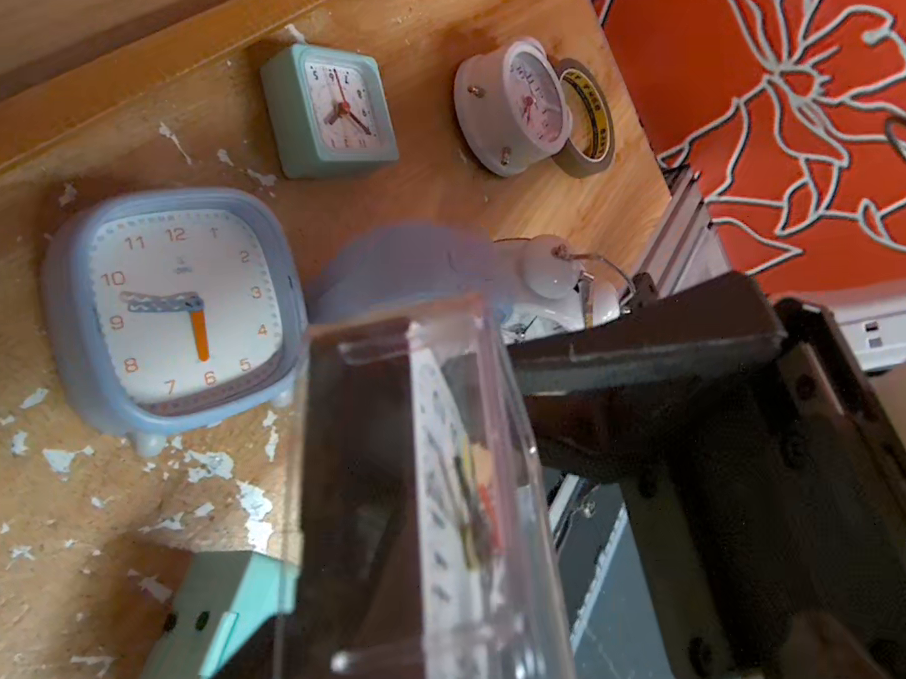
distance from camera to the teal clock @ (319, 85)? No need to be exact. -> ~36 centimetres
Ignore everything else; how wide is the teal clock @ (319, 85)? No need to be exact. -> ~7 centimetres
